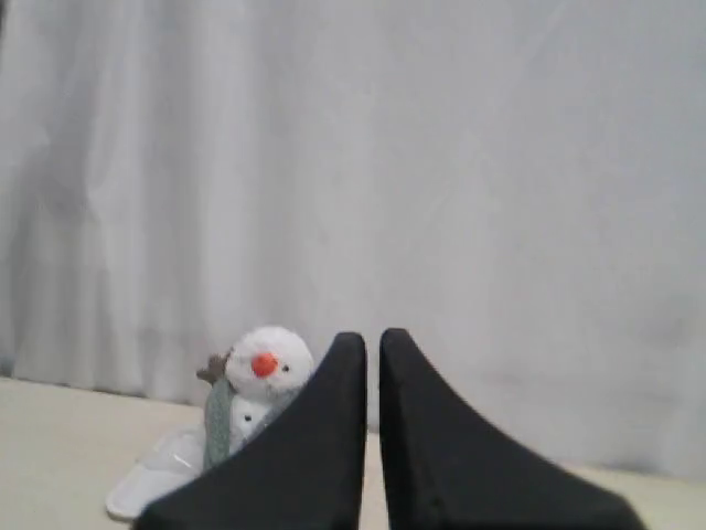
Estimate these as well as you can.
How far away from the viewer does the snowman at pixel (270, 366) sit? 67.1 cm.
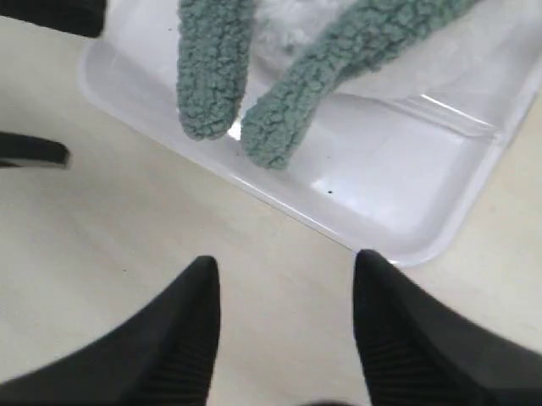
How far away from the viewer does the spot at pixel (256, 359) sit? 24.8 cm.
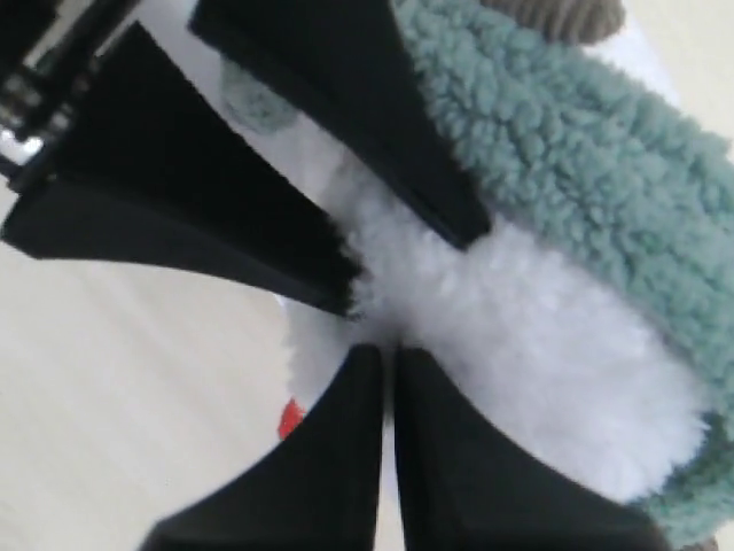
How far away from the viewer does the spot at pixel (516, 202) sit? 10.5 cm.
